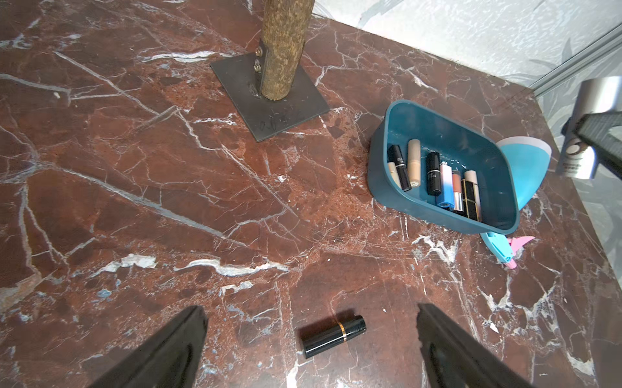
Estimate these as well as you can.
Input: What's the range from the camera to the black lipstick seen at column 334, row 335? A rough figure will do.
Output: The depth is 25 centimetres.
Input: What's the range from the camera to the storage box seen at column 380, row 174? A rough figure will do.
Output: The depth is 30 centimetres.
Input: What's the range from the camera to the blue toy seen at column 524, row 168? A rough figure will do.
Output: The depth is 38 centimetres.
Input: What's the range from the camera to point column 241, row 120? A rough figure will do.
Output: The depth is 32 centimetres.
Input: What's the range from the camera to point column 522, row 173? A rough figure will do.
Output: The depth is 37 centimetres.
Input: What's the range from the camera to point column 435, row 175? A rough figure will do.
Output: The depth is 38 centimetres.
